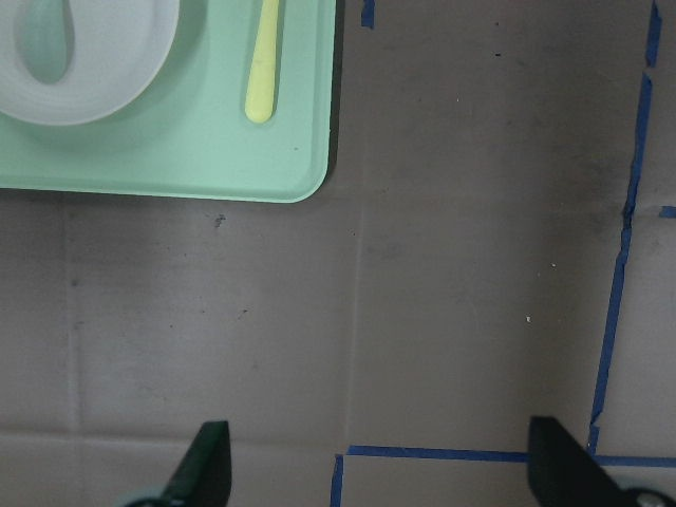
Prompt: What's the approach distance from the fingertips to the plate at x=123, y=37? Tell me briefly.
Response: Looks like 246 millimeters.

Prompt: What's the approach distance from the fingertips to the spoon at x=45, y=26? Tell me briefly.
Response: Looks like 243 millimeters.

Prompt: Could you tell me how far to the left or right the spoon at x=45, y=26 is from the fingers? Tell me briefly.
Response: Maybe 245 millimeters to the left.

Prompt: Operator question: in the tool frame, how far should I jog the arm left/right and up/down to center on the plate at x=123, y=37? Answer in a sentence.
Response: Go 186 millimeters to the left and 205 millimeters up.

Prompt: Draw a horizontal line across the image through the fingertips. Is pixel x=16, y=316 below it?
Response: No.

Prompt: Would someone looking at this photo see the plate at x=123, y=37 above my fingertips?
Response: Yes.

